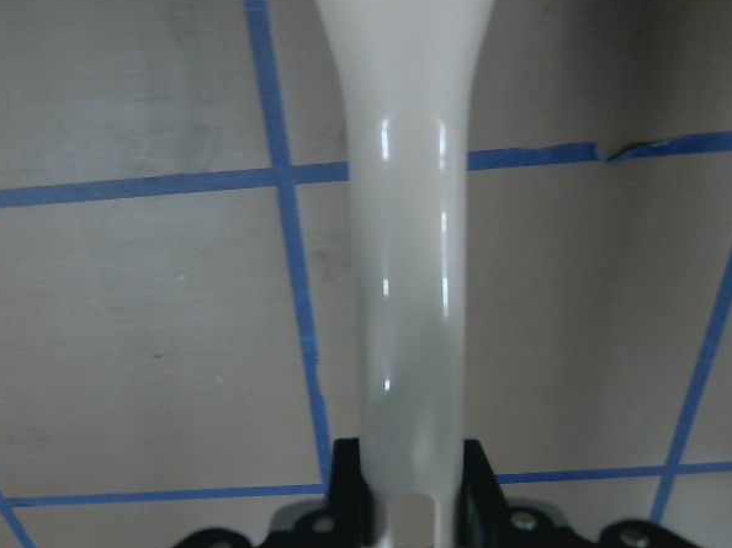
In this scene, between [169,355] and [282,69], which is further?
[169,355]

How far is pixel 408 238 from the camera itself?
0.119 m

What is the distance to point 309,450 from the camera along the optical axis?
39.0 cm

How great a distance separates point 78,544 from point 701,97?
517 mm

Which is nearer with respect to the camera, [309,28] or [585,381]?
[309,28]

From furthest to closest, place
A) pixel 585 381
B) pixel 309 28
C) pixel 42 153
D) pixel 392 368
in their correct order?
pixel 585 381 → pixel 42 153 → pixel 309 28 → pixel 392 368

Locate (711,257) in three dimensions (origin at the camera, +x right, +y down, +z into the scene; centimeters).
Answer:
(18.7, -0.9, 31.0)

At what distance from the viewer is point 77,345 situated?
1.123 feet

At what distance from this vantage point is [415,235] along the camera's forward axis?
119mm

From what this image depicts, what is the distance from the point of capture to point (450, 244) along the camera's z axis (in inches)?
4.80

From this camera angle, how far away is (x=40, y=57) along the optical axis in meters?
0.255

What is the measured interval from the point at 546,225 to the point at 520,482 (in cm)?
20.4

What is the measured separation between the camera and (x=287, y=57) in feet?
0.838

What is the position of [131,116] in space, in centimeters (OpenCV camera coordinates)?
(-11.1, -7.5, 26.9)

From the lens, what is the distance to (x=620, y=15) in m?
0.246

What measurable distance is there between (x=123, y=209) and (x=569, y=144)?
0.227m

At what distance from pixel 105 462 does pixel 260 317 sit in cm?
17.4

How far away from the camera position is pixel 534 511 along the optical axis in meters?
0.115

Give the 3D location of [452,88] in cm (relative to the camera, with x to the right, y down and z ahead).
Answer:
(1.7, -3.7, 11.3)

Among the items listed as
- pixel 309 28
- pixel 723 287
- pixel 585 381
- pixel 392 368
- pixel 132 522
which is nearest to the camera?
pixel 392 368

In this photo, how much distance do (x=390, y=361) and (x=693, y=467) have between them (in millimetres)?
370

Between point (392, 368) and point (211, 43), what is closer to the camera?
point (392, 368)

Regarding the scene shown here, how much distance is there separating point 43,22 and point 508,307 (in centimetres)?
26.9
